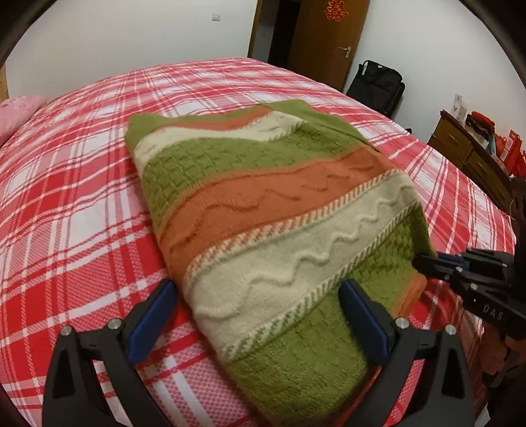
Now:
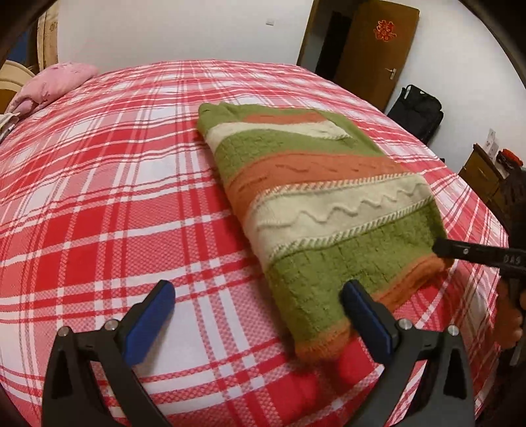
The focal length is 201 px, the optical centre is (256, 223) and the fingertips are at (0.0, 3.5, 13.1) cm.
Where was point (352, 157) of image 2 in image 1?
[317, 166]
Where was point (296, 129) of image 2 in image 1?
[239, 135]
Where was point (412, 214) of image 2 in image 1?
[395, 230]
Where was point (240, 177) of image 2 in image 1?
[168, 230]
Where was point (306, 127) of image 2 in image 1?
[253, 130]
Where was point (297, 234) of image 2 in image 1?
[249, 323]
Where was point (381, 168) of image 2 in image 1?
[355, 176]
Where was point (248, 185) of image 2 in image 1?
[176, 247]
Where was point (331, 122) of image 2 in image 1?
[285, 114]
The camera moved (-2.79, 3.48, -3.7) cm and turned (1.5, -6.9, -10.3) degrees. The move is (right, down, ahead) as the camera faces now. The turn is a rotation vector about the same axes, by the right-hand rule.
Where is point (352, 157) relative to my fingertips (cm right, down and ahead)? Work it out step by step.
Match in image 1: (317, 166)
Lens distortion: too large to triangulate
Depth by eye ≈ 17.2 cm
Right of the camera ≈ 9.3 cm
Down from the camera ≈ -6.5 cm
From the fingertips = (right, down, depth) − fingertips = (9.3, -6.5, 17.2) − (0.0, 3.5, 13.1) = (9.3, -10.0, 4.1) cm
Is that point where the fingertips would close? no
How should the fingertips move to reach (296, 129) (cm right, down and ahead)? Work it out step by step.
Match in image 1: (239, 135)
Lens distortion: too large to triangulate
Depth by eye ≈ 21.1 cm
Right of the camera ≈ 4.5 cm
Down from the camera ≈ -10.9 cm
From the fingertips = (right, down, depth) − fingertips = (4.5, -10.9, 21.1) − (0.0, 3.5, 13.1) = (4.5, -14.4, 8.0) cm
Is that point where the fingertips would close? no
